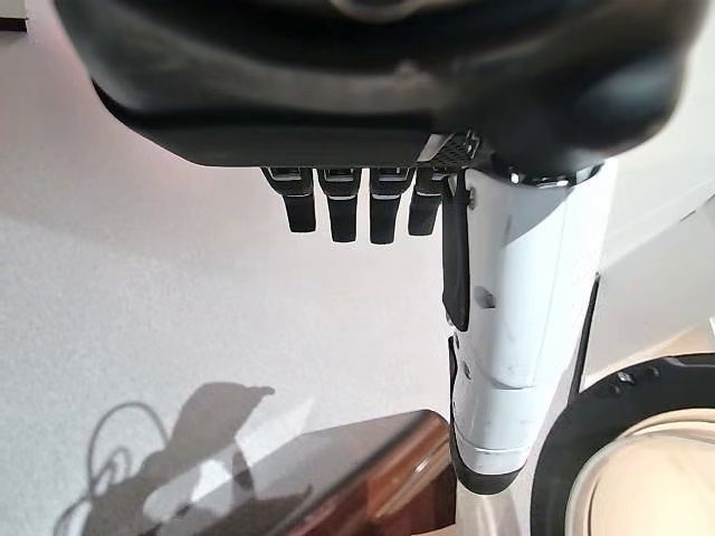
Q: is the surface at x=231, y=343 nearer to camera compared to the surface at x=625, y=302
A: Yes.
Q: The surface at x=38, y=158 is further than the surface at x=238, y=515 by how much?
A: Approx. 19.9 cm.
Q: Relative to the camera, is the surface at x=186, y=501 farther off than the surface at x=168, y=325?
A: No.
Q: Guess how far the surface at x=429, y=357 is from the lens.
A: Approx. 88.7 cm.
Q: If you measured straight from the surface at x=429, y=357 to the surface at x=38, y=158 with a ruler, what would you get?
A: Approx. 94.4 cm.
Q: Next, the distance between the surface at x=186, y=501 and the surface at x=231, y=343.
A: Approx. 25.4 cm.
